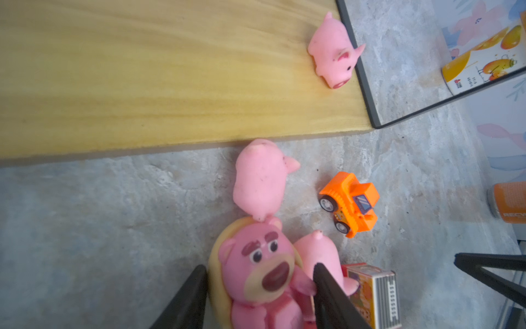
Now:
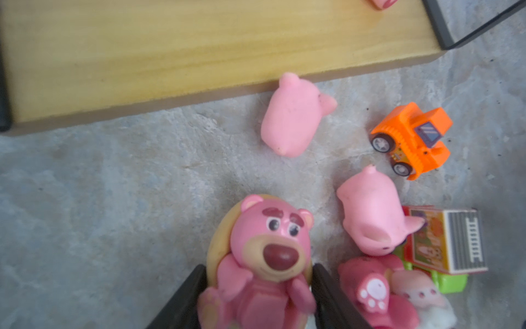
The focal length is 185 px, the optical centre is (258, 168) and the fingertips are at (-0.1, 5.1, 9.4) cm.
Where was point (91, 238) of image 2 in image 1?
out of view
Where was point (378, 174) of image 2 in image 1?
[324, 239]
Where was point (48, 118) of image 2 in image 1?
out of view
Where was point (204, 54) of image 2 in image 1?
[167, 106]
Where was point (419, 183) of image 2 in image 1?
[355, 238]
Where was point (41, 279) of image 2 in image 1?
out of view
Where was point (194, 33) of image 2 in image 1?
[158, 82]
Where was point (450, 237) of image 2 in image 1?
[376, 300]
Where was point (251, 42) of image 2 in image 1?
[218, 100]
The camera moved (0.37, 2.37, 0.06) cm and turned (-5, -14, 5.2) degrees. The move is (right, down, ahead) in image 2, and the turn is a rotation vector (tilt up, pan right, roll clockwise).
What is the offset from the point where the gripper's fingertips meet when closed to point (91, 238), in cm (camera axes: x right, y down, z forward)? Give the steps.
Match in image 1: out of view, so can't triangulate
Depth by eye ≈ 9.1 cm
Right of the camera ≈ -8.3 cm
Down from the camera ≈ 3.2 cm
From the fingertips = (right, down, depth) - fingertips = (-8.3, 3.2, 9.1) - (-0.1, 5.1, 9.4) = (-8.2, -1.9, -0.3) cm
Is that point where the fingertips would close? no
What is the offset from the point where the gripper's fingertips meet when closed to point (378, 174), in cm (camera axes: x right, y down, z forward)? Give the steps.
Match in image 1: (324, 239)
Lens distortion: small, but non-square pixels can throw off triangulation
Depth by eye ≈ 10.3 cm
Right of the camera = (x - centre x) × depth / focal length = (378 - 258) × 10.3 / 185 = 6.7 cm
Down from the camera = (y - centre y) × depth / focal length = (174 - 168) × 10.3 / 185 = 0.3 cm
From the fingertips = (right, down, depth) - fingertips = (6.7, 0.3, 10.3) - (-0.1, 5.1, 9.4) = (6.8, -4.8, 0.9) cm
Is that point where the fingertips would close? no
